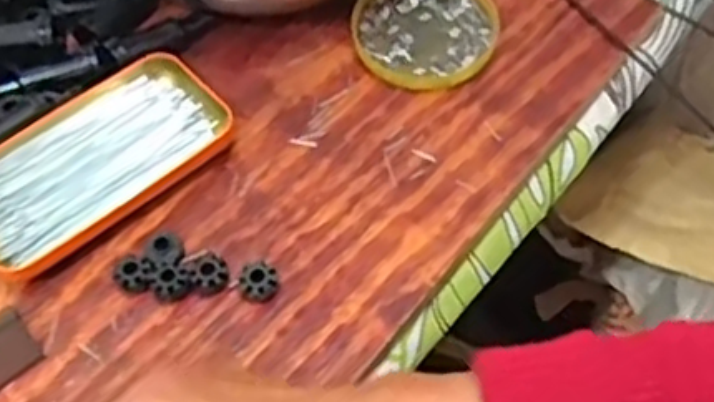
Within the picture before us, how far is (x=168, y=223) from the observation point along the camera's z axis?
0.517 meters

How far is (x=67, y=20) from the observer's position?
0.586m

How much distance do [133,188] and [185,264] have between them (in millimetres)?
61

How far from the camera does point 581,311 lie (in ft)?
3.310

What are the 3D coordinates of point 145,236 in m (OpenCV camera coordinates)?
(-0.110, 0.019, 0.511)

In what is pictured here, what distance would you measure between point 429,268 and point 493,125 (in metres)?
0.101

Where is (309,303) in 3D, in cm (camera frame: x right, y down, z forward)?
(-2.4, 5.1, 48.8)

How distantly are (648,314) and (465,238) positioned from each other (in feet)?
1.202

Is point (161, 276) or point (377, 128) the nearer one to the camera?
point (161, 276)

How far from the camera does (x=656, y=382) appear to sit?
0.330m

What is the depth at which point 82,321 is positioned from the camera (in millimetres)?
487

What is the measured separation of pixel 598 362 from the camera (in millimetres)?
349

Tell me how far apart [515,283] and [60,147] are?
0.652 m

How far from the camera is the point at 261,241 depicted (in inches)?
20.07

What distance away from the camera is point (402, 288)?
494 millimetres

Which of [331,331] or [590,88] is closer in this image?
[331,331]

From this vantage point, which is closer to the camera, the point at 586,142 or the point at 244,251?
the point at 244,251

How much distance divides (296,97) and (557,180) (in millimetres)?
158

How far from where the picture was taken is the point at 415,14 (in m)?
0.596

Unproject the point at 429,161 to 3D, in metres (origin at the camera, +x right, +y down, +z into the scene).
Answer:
(0.040, -0.021, 0.536)

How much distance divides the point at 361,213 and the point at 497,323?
60.8cm
